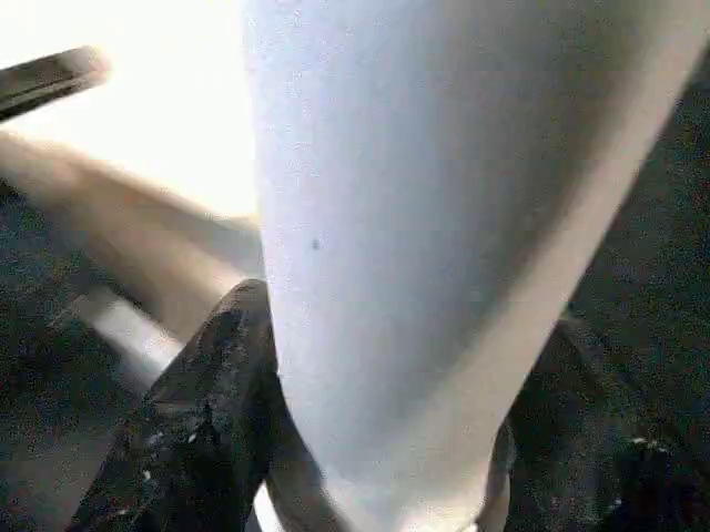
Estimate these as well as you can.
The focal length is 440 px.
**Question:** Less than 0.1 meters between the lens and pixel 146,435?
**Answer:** yes

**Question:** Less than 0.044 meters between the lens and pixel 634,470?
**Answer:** no

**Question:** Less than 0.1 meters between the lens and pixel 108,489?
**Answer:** yes

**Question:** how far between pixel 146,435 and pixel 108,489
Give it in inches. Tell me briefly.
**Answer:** Measured point to point, pixel 146,435 and pixel 108,489 are 0.3 inches apart.

